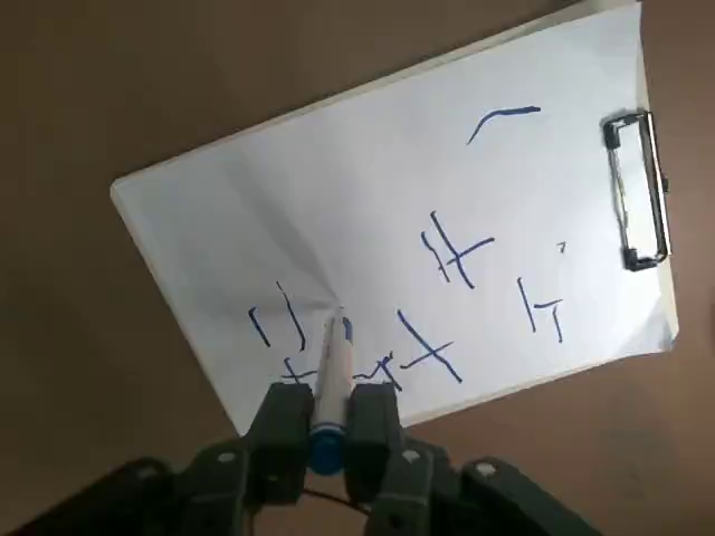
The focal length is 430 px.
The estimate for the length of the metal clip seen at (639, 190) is 9.7 cm.
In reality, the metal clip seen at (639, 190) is 3.2 cm wide.
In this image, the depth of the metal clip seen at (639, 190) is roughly 25.7 cm.
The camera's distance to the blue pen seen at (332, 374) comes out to 15.9 cm.
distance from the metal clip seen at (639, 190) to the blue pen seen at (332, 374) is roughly 22.1 cm
